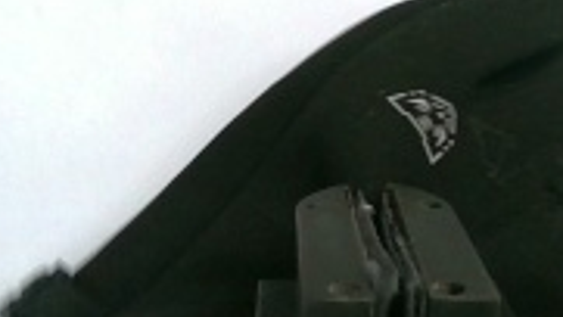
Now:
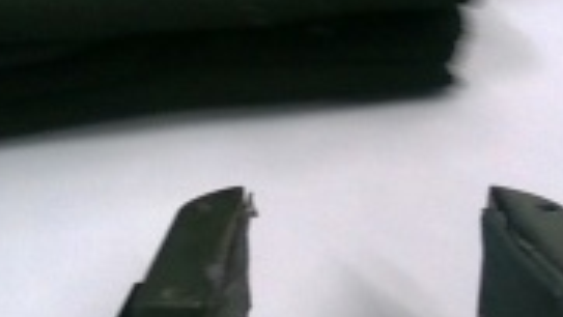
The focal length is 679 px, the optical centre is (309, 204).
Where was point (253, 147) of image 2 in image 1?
out of view
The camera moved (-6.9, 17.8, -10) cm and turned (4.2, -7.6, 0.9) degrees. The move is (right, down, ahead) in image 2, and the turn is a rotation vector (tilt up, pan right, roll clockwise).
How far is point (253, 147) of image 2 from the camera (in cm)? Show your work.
Same point in image 1: out of view, so can't triangulate
Depth by eye ≈ 15.6 cm
